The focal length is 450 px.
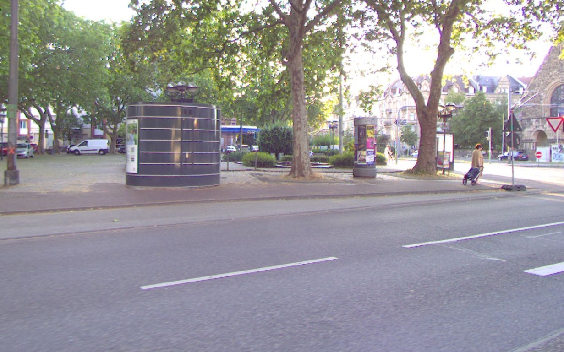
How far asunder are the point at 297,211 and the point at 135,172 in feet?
19.7

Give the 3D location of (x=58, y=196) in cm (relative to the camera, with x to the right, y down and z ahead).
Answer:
(-619, 55, 1192)

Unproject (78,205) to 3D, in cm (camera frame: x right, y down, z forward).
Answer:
(-521, 75, 1109)

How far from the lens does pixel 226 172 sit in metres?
20.5

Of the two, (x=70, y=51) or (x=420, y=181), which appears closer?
(x=420, y=181)

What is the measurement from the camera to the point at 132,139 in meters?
14.3

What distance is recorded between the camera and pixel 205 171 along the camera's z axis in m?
15.3

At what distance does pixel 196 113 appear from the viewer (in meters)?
14.8

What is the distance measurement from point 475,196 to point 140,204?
417 inches

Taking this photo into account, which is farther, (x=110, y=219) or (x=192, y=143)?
(x=192, y=143)

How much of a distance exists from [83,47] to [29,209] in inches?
1208

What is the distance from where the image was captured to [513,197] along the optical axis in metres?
14.9

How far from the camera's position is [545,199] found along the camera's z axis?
14344 millimetres

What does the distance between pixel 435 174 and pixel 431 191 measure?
7807mm

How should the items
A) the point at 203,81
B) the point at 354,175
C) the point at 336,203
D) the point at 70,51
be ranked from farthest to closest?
1. the point at 203,81
2. the point at 70,51
3. the point at 354,175
4. the point at 336,203

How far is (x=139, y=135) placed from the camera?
14167 millimetres

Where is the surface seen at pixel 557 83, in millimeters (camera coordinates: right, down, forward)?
(45167, -14932, 79984)

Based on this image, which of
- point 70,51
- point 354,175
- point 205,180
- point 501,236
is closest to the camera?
point 501,236

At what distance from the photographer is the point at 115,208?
34.7 ft

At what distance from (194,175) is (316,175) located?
6482 millimetres

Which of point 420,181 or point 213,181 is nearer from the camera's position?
point 213,181

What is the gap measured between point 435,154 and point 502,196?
1180 cm

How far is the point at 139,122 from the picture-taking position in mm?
14136
